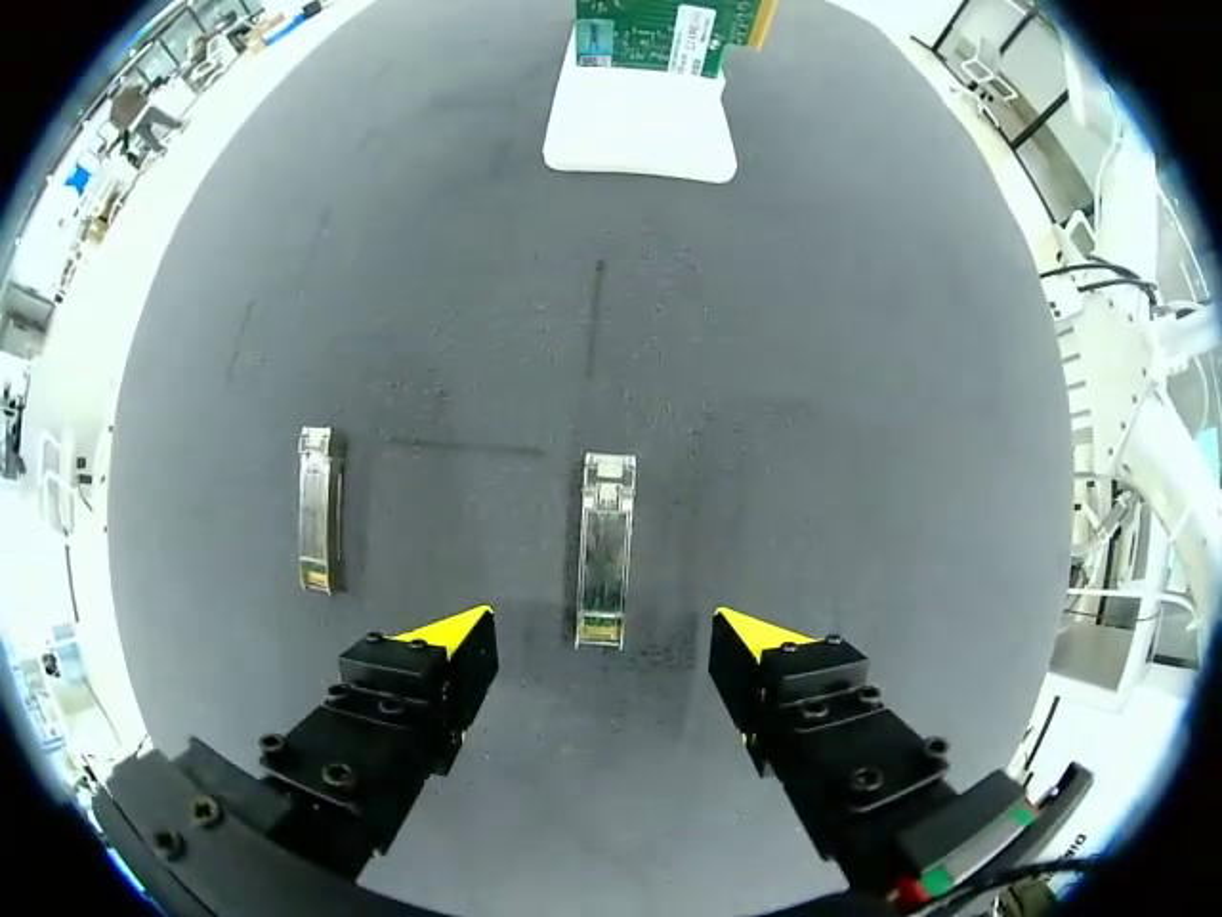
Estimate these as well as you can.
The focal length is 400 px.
Input: Does a 1 inch opening suffice to grasp the optical module across its width? Return a boolean.
Output: true
Input: Report the depth value at the white plastic stand. [inches] Round it. Leave out the unit.
Output: 5
